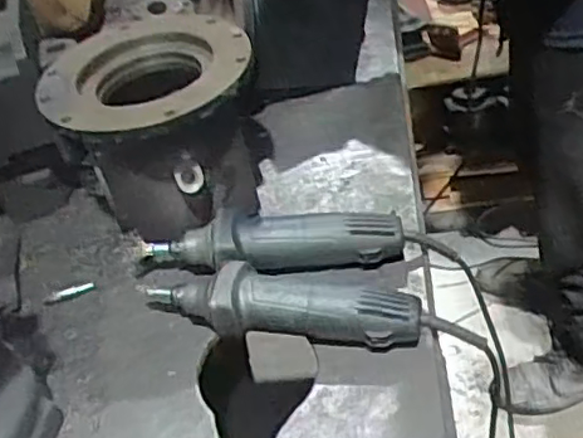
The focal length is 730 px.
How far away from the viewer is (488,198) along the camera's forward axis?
167.0 cm

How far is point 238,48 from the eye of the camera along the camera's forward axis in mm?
799

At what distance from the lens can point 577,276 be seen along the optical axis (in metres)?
1.11

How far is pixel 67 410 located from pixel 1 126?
1.140ft

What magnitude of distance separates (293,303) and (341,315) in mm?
47

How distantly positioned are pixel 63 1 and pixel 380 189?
0.66 metres

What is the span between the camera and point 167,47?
85.2 cm

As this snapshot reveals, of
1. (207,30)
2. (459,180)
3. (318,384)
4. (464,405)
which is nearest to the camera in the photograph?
(318,384)

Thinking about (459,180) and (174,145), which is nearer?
(174,145)

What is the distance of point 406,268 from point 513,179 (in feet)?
3.18

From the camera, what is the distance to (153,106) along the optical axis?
28.76 inches

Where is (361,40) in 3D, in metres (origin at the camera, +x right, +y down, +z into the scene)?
(0.101, -0.257, 1.048)

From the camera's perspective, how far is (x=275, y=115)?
38.88 inches

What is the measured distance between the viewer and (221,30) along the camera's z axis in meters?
0.83

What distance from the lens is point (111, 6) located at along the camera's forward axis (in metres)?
1.31

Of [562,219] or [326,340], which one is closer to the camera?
[326,340]

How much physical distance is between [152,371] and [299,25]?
52.4 cm

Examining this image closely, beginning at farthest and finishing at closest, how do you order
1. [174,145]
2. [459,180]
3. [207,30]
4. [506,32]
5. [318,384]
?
[459,180]
[506,32]
[207,30]
[174,145]
[318,384]

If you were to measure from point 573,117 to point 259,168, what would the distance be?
0.40m

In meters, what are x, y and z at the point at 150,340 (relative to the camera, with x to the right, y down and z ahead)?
(-0.143, 0.123, 0.752)

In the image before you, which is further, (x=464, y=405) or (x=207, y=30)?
(x=464, y=405)

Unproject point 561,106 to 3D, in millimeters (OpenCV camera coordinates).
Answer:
(338, -141, 899)

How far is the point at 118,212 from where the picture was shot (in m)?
0.81
